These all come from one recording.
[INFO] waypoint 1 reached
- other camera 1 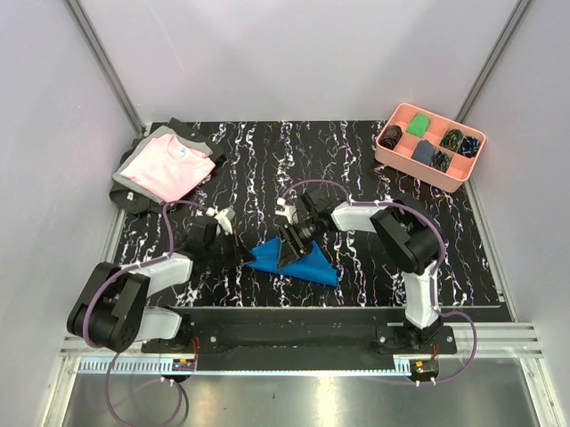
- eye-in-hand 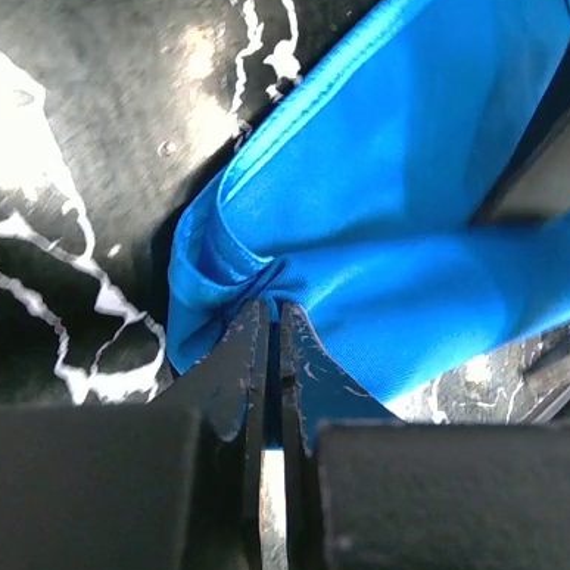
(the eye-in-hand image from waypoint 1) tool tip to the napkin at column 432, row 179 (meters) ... 0.074
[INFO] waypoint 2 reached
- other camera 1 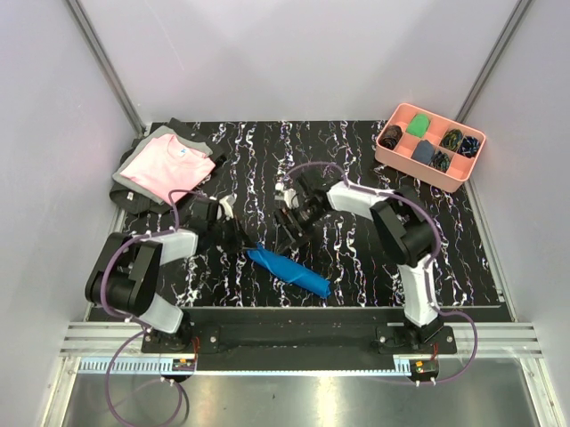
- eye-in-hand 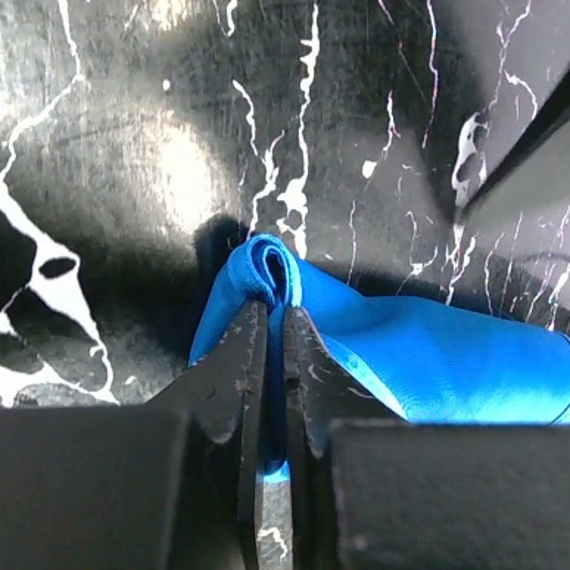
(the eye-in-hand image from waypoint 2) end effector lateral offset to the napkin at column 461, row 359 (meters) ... right: 0.060
